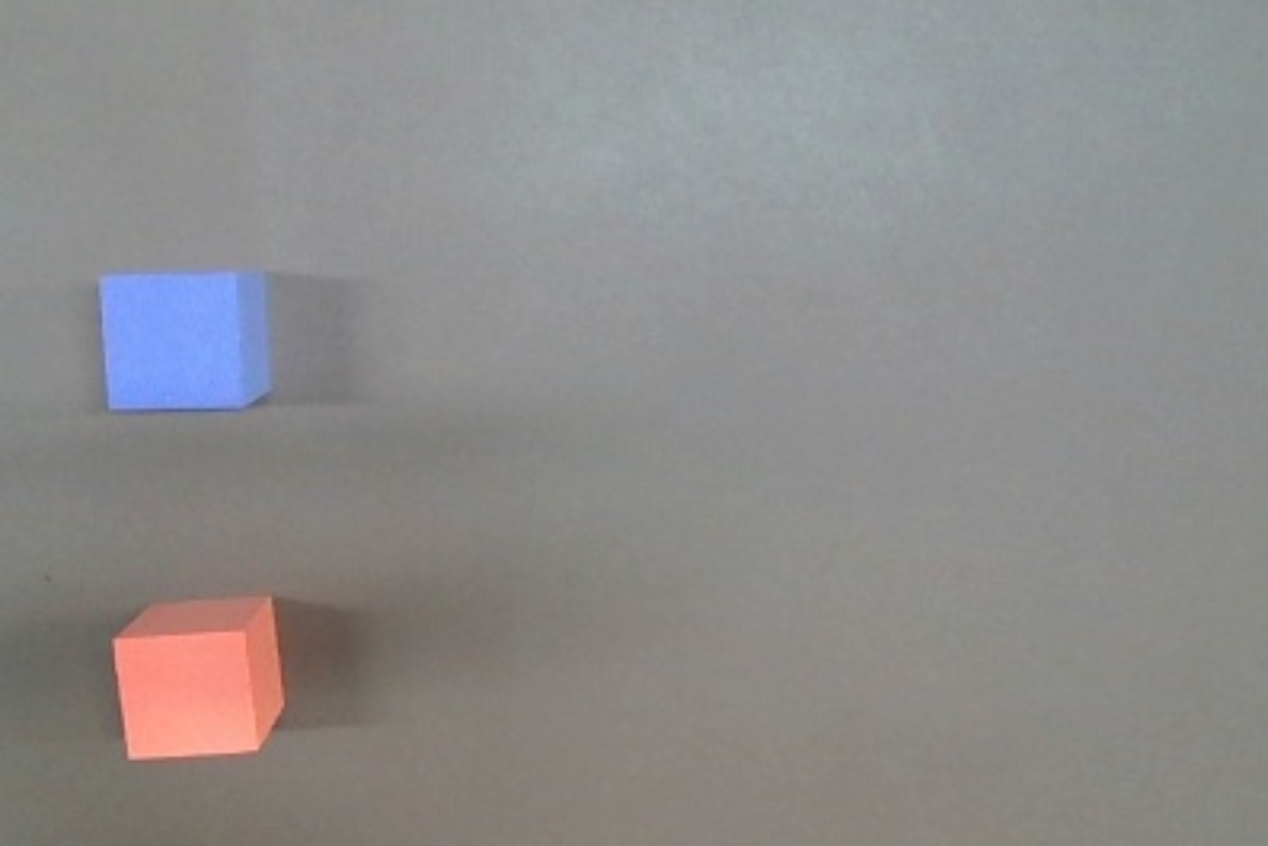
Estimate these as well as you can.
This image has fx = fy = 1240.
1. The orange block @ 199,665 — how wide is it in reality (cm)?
Probably around 7.4 centimetres.
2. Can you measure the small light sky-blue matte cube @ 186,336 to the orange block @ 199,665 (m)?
approx 0.153 metres
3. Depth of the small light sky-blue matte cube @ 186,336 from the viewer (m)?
Roughly 0.547 metres from the viewpoint.
